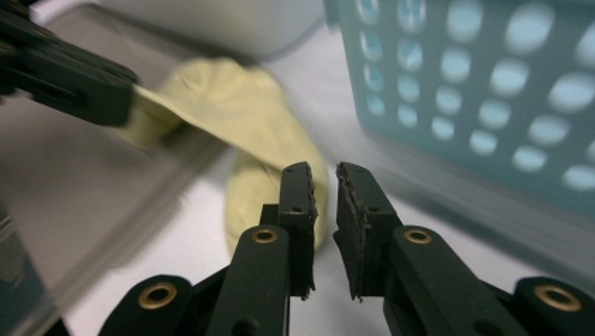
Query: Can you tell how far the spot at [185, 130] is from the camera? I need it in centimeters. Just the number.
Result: 18.6
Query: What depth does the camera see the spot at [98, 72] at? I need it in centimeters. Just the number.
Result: 13.5
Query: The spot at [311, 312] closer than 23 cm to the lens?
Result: Yes
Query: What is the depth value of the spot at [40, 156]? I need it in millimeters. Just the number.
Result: 206
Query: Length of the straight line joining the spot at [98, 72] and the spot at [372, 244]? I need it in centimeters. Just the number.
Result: 13.7
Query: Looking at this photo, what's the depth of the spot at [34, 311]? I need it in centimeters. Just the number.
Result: 13.8
